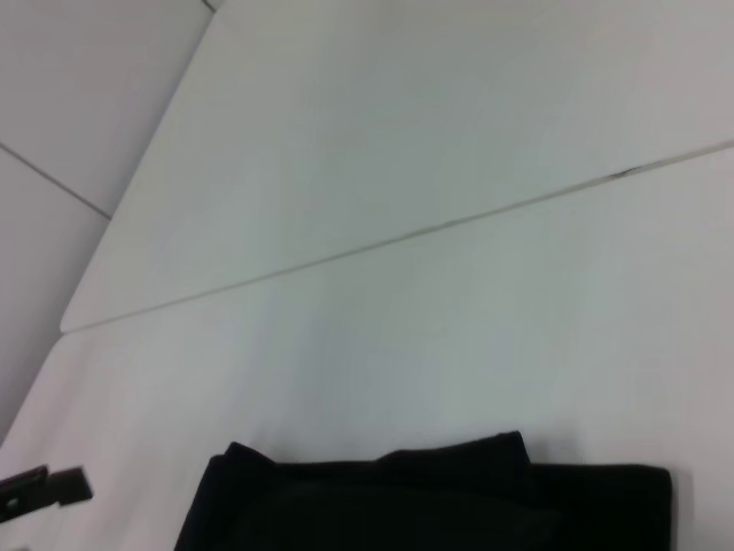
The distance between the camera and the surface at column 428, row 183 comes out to 487 millimeters.
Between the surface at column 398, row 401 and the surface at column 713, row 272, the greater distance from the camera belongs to the surface at column 398, row 401.
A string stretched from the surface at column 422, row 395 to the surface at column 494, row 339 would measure 51 millimeters.
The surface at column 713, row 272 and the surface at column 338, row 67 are 473 millimeters apart.
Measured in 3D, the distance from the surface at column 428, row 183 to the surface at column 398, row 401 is 167 millimeters.
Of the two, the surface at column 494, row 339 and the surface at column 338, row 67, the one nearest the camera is the surface at column 494, row 339.
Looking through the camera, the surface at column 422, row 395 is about 383 millimeters away.
